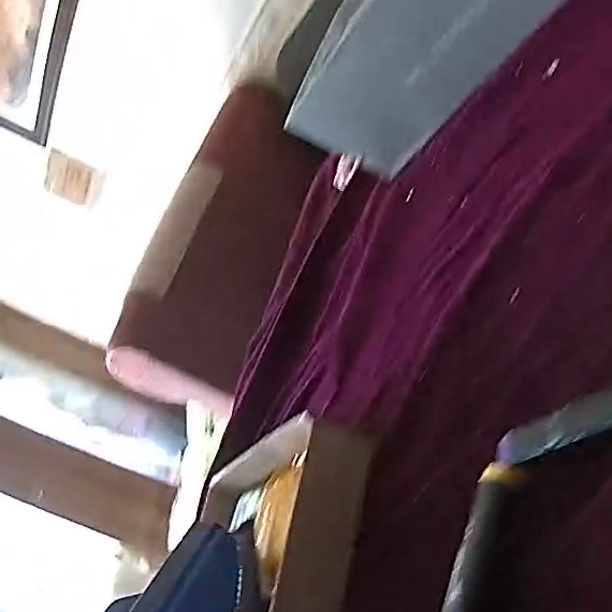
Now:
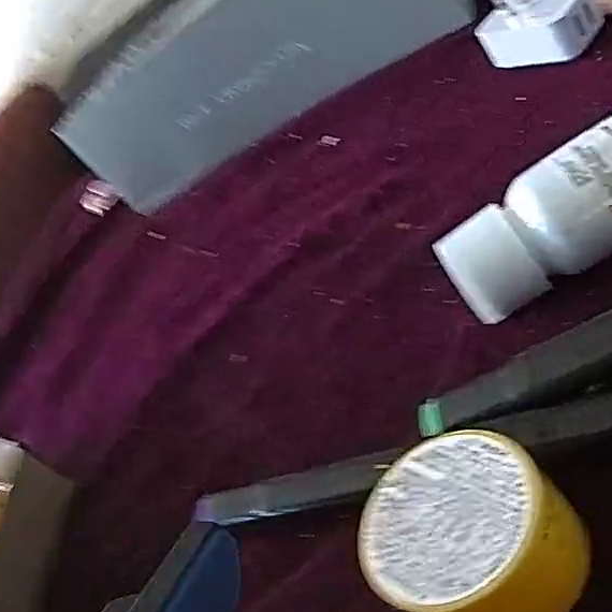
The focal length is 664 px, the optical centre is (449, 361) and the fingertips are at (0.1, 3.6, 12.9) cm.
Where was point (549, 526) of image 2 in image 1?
out of view
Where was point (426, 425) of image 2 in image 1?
out of view
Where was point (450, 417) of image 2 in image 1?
out of view
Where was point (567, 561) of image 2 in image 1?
out of view
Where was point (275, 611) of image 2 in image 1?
[574, 539]
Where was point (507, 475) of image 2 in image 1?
out of view
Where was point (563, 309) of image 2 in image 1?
out of view
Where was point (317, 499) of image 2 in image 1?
[606, 422]
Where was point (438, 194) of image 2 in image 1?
out of view
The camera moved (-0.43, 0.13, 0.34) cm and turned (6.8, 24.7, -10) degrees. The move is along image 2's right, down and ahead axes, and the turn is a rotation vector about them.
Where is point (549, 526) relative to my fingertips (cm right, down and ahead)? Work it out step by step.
Same point in image 1: out of view, so can't triangulate
Depth ≈ 12.2 cm
Right of the camera = (x - centre x) · depth / focal length = (549 - 449) · 12.2 / 664 = 1.8 cm
Down from the camera = (y - centre y) · depth / focal length = (526 - 361) · 12.2 / 664 = 3.0 cm
Offset = (right, down, depth) - fingertips = (1.8, 3.0, 12.2) - (0.1, 3.6, 12.9) = (1.7, -0.6, -0.7) cm
Between the fingers? yes
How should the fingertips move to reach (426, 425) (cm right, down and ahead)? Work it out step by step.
Same point in image 1: out of view, so can't triangulate
Depth ≈ 17.4 cm
Right of the camera = (x - centre x) · depth / focal length = (426 - 449) · 17.4 / 664 = -0.6 cm
Down from the camera = (y - centre y) · depth / focal length = (425 - 361) · 17.4 / 664 = 1.7 cm
Offset = (right, down, depth) - fingertips = (-0.6, 1.7, 17.4) - (0.1, 3.6, 12.9) = (-0.7, -1.9, 4.5) cm
Between the fingers? no
